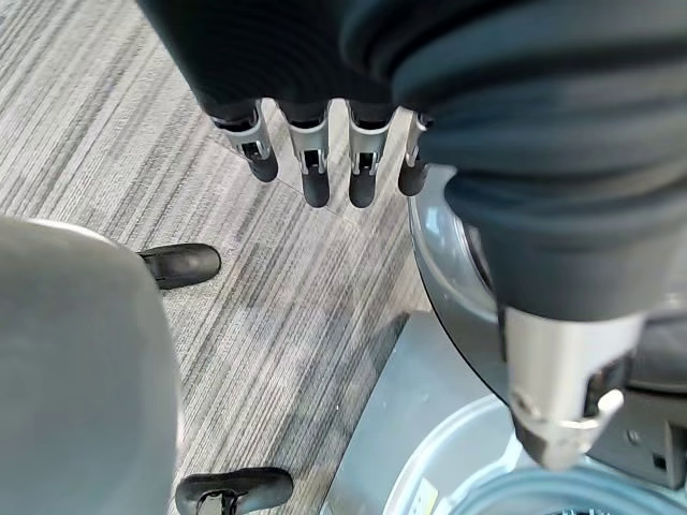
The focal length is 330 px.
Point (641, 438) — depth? 0.228 m
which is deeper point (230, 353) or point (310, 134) Point (230, 353)
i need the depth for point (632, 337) 0.071 m
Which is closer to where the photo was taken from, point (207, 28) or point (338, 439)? Point (207, 28)
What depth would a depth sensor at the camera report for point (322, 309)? 0.585 m
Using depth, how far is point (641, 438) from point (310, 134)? 0.287 m
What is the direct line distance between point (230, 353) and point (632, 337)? 0.544 m
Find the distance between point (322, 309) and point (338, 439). 0.230 m
